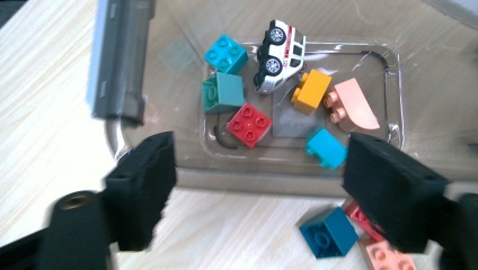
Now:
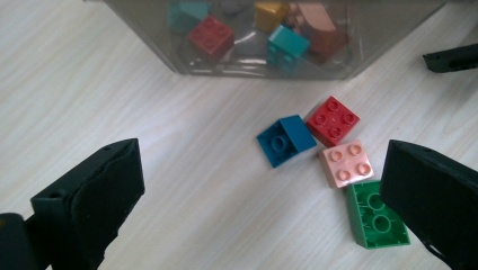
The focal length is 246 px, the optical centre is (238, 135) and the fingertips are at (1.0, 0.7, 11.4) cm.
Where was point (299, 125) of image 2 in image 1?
[341, 219]
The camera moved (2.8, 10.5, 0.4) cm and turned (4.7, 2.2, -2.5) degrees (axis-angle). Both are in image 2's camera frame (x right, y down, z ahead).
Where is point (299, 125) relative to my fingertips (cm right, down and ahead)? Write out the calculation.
Match in image 1: (341, 219)
Lens distortion: small
Corrected for the turn = (341, 219) rotated by (-4.7, -2.2, 2.5) degrees = (329, 245)
Disparity in y = 245 - 125 = 120 px
Pixels from centre = 245 - 135 = 110 px
Depth = (focal length * move down - pixels from centre * move ahead) / disparity = (246 * 10.5 - 110 * 0.4) / 120 = (2583 - 44) / 120 = 2539 / 120 = 21.2 cm
Right of the camera = (x - centre x) * depth / focal length = (299 - 238) * 21.2 / 246 = 5.3 cm
Down from the camera = (y - centre y) * depth / focal length = (125 - 135) * 21.2 / 246 = -0.9 cm
Offset = (right, down, depth) - fingertips = (5.3, -0.9, 21.2) - (1.0, 0.7, 11.4) = (4.3, -1.6, 9.8) cm
Between the fingers? no
